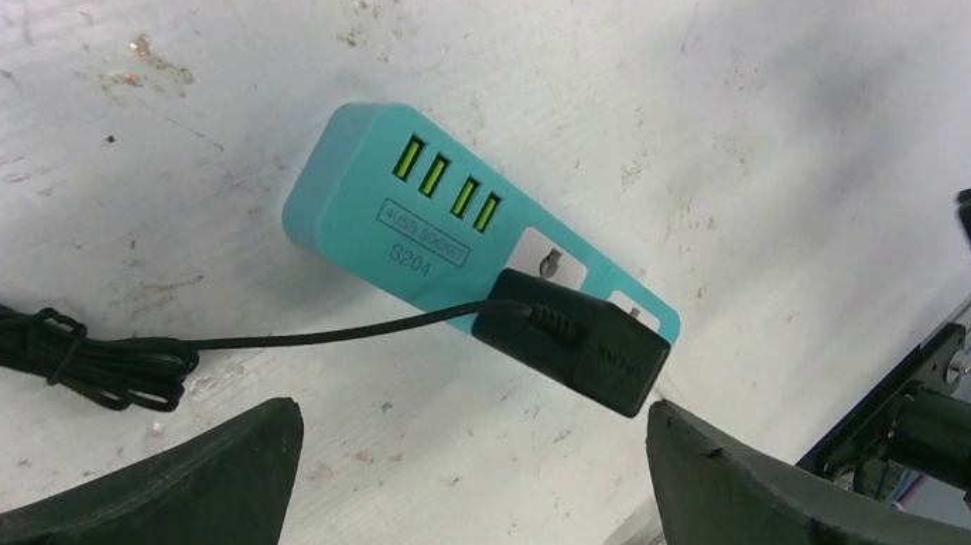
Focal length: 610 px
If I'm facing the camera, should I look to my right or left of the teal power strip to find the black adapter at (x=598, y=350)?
left
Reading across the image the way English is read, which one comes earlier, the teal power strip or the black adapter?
the teal power strip
